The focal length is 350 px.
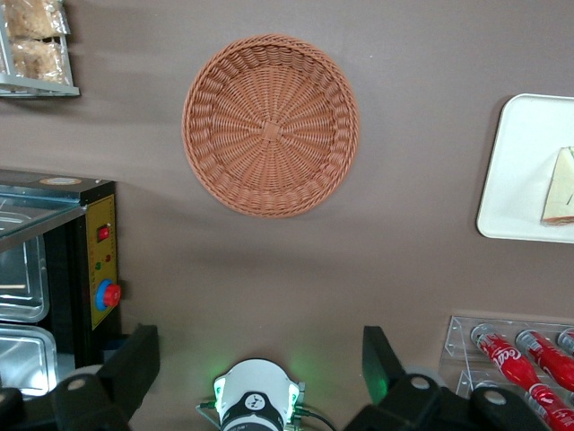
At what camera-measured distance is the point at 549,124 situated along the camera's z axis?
0.62 metres

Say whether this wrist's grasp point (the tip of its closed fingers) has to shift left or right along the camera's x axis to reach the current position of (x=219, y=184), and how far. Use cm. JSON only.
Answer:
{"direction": "left", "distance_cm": 11.2}

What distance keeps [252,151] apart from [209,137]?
79mm

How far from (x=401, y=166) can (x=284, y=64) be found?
0.28 metres

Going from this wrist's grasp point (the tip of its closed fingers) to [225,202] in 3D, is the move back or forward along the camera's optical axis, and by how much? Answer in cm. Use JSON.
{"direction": "forward", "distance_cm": 44.3}

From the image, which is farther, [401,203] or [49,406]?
[401,203]

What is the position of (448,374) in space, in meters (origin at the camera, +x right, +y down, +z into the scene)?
(0.354, 0.344, 0.768)

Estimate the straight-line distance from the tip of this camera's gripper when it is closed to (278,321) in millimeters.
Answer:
595

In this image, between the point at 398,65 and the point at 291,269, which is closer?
the point at 398,65

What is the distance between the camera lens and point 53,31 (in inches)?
21.38

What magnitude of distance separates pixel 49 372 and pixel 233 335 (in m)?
0.33

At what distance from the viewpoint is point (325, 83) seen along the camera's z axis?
0.57 m

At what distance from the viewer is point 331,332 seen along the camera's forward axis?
0.74 m

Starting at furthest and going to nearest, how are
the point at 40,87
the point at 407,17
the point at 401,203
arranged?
the point at 401,203 > the point at 407,17 > the point at 40,87

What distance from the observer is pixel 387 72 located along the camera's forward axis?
60.0 cm

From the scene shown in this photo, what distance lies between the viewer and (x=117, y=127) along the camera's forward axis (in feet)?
2.06

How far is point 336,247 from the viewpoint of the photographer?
0.69m

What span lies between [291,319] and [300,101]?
436 mm

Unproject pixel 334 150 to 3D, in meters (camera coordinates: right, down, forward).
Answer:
(0.078, -0.122, 0.611)

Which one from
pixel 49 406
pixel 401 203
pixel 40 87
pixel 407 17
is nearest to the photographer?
pixel 49 406

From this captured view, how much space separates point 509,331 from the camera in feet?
2.42

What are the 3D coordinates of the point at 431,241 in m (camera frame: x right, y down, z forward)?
(0.281, 0.041, 0.685)

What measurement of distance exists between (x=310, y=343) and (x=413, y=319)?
22.5 cm

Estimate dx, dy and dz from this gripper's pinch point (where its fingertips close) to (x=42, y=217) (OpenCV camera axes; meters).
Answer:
(-0.317, -0.056, 0.297)

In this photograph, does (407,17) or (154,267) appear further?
(154,267)

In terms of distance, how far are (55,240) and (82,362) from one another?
0.754 ft

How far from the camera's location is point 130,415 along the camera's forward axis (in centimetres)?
12.0
